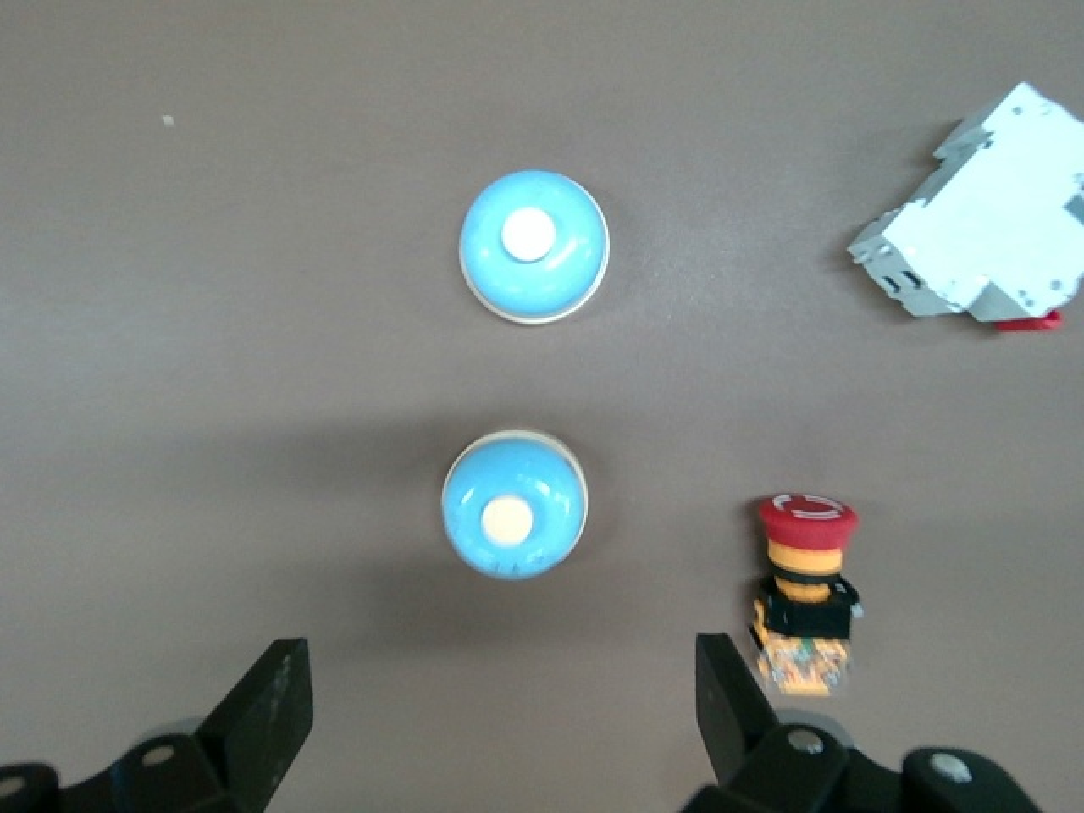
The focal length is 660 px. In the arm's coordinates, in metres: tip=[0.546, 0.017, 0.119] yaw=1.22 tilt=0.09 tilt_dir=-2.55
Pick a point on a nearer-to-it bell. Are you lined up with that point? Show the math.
Nearer-to-it bell: at (517, 505)
Spot straight below the gripper: (534, 542)
Offset right in the image: about -0.007 m
Offset up in the image: about 0.016 m
Image right, in the arm's axes = (cos(yaw), sin(yaw)) = (cos(1.22), sin(1.22)) = (0.344, 0.939)
Image up, in the arm's axes = (-sin(yaw), cos(yaw)) = (-0.939, 0.344)
Move = offset right * image right + offset up * image up = -0.007 * (0.344, 0.939) + 0.016 * (-0.939, 0.344) = (-0.017, -0.001) m
Goal = tip + move = (0.546, 0.017) + (-0.017, -0.001) = (0.529, 0.016) m
Length of the move = sqrt((-0.017)^2 + (-0.001)^2) = 0.017 m
Lined up (within 0.02 m)? 0.017 < 0.02, so yes
